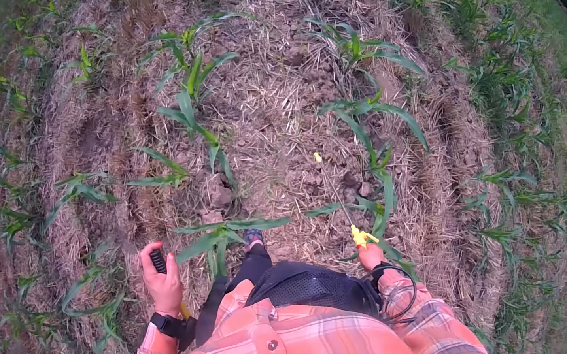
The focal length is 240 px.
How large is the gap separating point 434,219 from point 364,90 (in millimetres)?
910

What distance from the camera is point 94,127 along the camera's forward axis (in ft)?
3.794

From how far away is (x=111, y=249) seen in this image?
3.672ft

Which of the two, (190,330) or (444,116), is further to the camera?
(444,116)

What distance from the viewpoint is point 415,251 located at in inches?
49.18

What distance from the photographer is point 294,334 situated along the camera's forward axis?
21.1 centimetres

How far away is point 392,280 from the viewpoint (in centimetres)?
43.7

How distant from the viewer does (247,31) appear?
1288 millimetres

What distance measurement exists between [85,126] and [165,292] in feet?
4.454

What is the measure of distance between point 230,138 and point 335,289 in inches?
40.75

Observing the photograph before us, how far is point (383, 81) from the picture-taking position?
1378 mm

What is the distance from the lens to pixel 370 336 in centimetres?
19.8

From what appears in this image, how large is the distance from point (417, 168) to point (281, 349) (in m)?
1.411

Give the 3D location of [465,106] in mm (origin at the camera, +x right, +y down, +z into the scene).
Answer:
(1461, -608, 1505)

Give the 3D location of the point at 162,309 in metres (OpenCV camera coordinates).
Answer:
(-0.208, 0.220, 0.329)

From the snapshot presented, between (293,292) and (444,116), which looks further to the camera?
(444,116)

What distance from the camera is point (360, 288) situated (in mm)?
350

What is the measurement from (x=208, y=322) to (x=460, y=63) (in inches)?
98.05

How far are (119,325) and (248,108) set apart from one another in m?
1.487

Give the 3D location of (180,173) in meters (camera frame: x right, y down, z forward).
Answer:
(-0.471, -0.024, 1.043)
